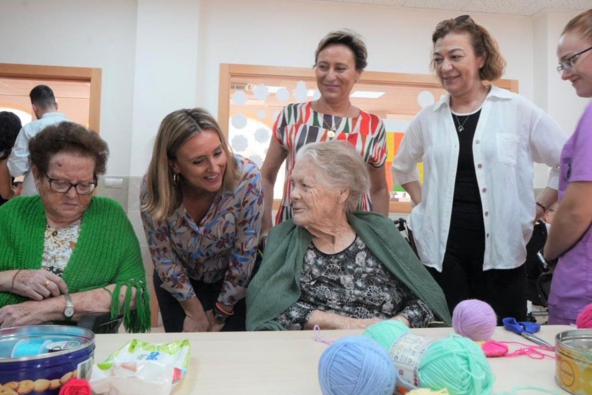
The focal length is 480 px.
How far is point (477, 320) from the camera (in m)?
1.15
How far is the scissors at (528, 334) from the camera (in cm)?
123.6
